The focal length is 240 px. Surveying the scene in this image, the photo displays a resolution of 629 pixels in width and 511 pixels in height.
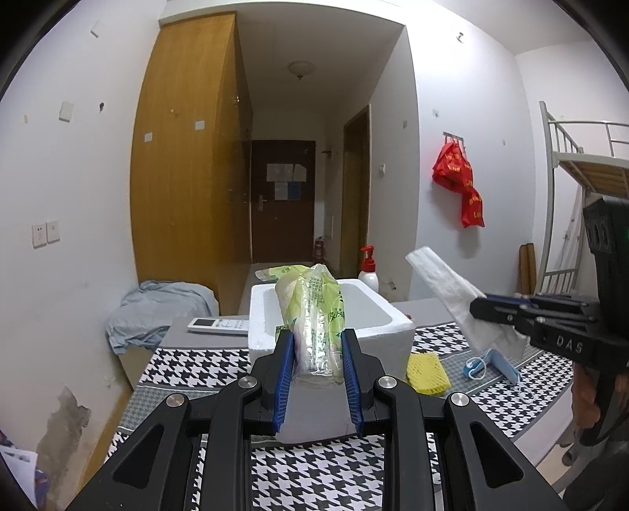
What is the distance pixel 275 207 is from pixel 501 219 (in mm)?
3196

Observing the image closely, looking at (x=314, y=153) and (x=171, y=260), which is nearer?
(x=171, y=260)

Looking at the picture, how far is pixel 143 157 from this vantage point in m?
1.093

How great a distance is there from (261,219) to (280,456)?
12.561 ft

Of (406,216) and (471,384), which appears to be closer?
(471,384)

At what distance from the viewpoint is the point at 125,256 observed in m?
1.152

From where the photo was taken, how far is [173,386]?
1.086ft

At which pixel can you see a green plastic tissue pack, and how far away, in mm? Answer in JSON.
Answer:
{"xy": [315, 314], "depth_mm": 126}

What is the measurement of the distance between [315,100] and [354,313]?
365.0 centimetres

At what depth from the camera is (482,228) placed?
5.104 ft

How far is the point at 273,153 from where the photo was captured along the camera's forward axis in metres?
3.522

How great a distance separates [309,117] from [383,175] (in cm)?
248.0

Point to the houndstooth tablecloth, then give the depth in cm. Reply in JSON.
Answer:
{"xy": [315, 471], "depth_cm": 21.4}

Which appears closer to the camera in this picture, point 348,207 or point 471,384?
point 471,384

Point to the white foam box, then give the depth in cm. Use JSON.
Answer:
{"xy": [393, 318], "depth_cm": 26.1}

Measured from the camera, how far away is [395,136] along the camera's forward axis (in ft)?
5.148

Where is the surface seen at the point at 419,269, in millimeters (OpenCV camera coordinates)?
(97, -3, 212)

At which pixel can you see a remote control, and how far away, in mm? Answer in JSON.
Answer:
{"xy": [218, 325], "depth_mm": 518}

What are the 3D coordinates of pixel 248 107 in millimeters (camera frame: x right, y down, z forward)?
(-901, -2194, 2567)

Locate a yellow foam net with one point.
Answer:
[426,370]

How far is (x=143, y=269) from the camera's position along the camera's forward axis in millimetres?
1302

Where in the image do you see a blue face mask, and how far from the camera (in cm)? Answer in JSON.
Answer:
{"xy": [498, 363], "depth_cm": 35.1}

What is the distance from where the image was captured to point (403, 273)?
5.436ft
